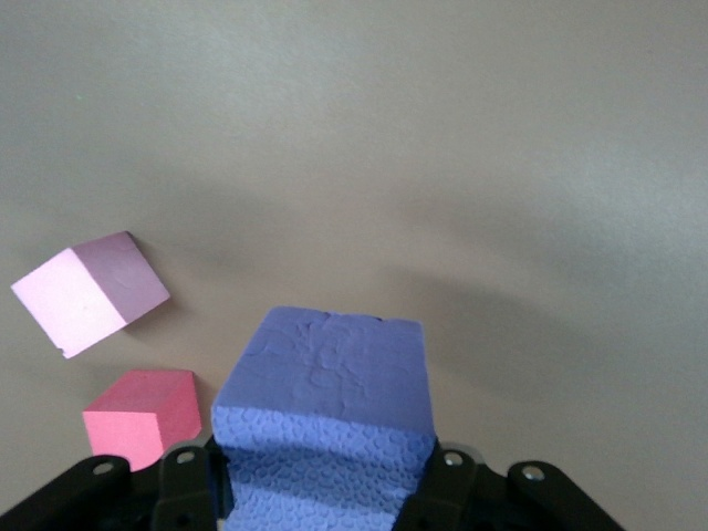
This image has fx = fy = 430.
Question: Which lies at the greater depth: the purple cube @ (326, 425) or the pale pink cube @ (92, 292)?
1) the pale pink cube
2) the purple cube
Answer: 1

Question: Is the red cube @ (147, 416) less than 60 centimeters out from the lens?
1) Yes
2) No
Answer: 1

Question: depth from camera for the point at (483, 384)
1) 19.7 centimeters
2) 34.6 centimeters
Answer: 2

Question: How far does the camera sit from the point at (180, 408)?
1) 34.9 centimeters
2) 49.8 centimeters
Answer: 1

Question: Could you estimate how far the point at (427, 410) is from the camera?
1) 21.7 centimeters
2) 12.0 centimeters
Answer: 2

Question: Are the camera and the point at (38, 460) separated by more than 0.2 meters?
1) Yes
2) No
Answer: 1

